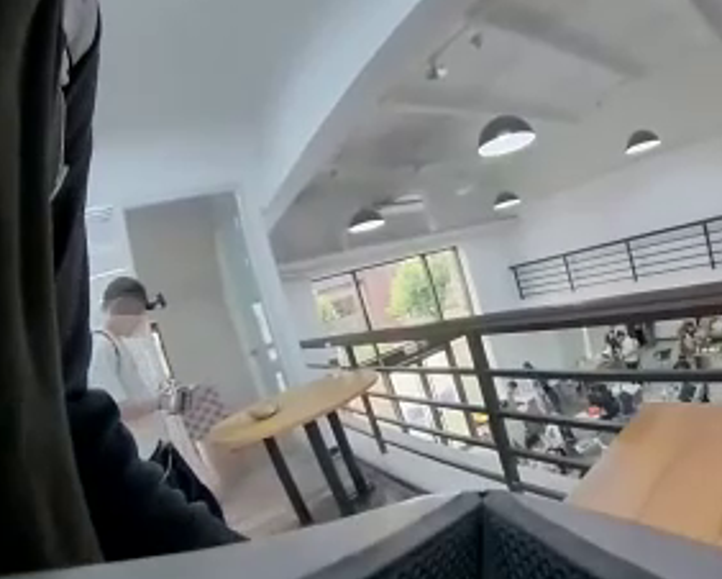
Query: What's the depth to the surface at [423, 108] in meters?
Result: 5.13 m.
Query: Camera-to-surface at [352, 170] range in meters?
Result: 6.31 m.
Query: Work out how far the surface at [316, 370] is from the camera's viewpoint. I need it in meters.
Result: 3.33 m.
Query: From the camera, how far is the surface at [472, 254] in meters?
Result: 7.35 m.
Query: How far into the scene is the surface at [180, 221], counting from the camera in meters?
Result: 3.34 m.
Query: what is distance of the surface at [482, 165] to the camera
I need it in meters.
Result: 7.09 m.
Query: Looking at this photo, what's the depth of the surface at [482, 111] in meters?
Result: 5.21 m.
